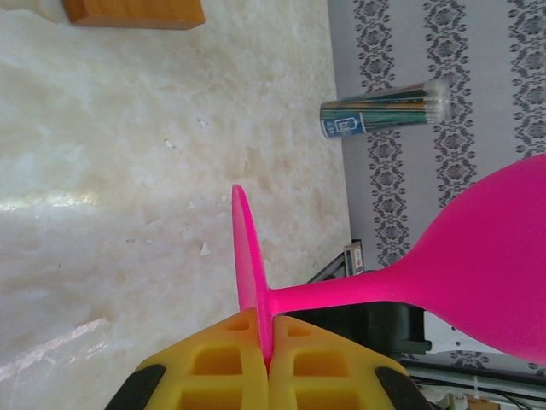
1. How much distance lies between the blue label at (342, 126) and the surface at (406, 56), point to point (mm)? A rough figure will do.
248 mm
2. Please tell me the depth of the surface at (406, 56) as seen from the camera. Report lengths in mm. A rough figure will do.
678 mm
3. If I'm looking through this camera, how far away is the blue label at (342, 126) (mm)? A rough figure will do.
579 mm
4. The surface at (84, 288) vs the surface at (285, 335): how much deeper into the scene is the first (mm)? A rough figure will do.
128 mm
